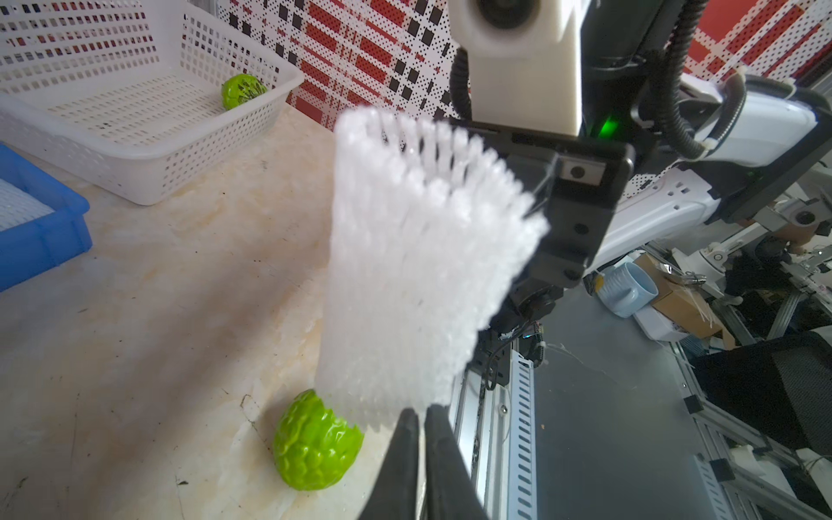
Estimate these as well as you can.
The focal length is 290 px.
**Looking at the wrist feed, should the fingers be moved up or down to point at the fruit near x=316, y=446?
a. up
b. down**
b

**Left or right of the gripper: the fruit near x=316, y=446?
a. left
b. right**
a

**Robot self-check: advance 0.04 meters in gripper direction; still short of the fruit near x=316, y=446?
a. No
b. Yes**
b

